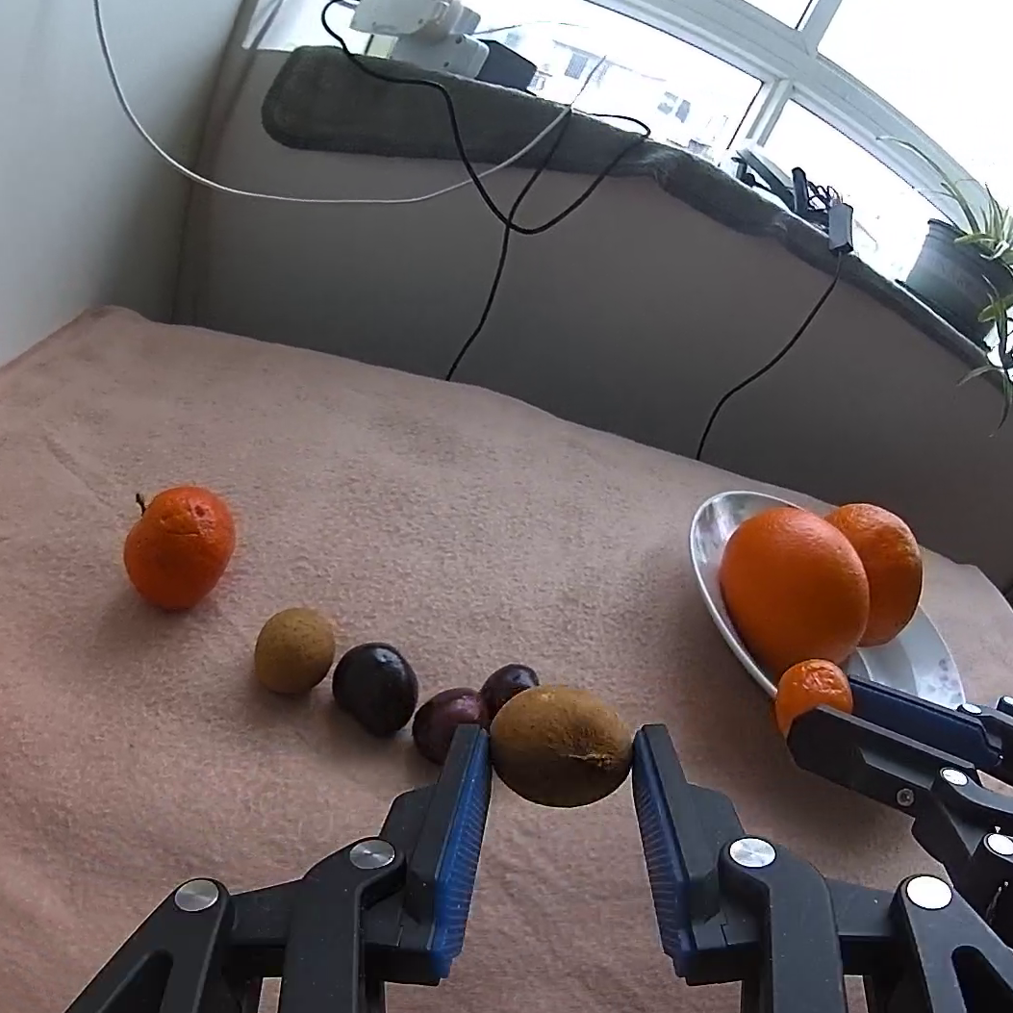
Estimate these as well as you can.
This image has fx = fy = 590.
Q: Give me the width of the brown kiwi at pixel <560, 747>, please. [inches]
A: 1.1 in.
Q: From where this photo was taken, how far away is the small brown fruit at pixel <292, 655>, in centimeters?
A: 16.1 cm.
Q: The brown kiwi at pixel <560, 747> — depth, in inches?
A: 4.5 in.
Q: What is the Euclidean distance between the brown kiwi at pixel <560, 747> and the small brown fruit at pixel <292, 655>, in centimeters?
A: 9.3 cm.
